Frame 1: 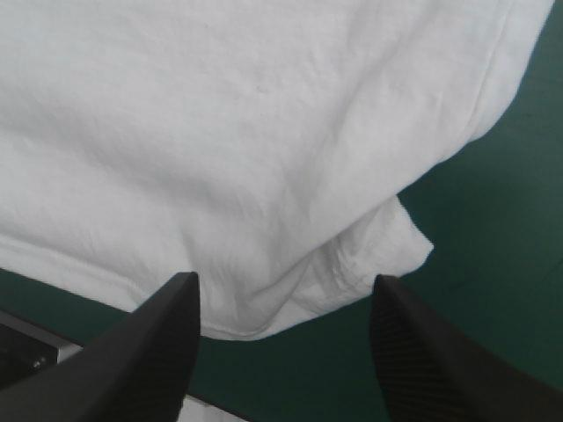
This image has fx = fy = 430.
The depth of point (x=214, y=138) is 177 mm.
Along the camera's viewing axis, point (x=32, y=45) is 187 mm out.
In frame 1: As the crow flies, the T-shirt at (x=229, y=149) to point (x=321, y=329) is 86 mm.
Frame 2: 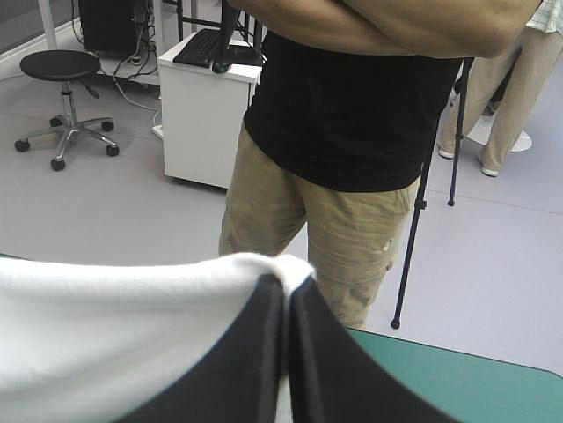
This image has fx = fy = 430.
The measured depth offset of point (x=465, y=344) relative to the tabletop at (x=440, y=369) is 924 mm.
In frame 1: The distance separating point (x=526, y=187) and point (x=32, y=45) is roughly 204 mm.
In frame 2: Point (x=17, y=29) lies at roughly 3109 mm from the camera.
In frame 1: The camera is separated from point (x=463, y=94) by 146 mm.
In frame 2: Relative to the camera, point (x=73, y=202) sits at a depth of 1880 mm.
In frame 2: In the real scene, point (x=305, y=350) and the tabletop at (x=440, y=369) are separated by 513 mm, point to point.
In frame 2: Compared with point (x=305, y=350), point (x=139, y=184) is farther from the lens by 1959 mm.
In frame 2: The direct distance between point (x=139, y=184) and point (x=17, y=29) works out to 1963 mm.
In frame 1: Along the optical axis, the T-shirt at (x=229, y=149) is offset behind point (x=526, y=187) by 25 mm.
